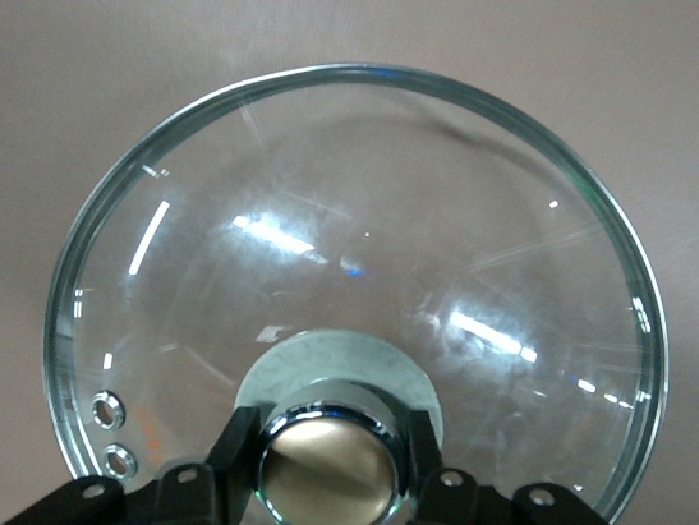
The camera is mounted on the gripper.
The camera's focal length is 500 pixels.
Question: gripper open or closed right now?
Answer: looks closed around the round knob

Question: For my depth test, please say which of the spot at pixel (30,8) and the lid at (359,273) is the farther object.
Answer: the spot at pixel (30,8)

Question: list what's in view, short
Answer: clear glass lid, black gripper fingers, plain beige-grey surface

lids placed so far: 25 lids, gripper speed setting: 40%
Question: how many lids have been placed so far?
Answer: 25 lids

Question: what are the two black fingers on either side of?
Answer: the round metallic-topped knob

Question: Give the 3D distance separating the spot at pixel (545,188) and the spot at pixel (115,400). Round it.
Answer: 19 centimetres

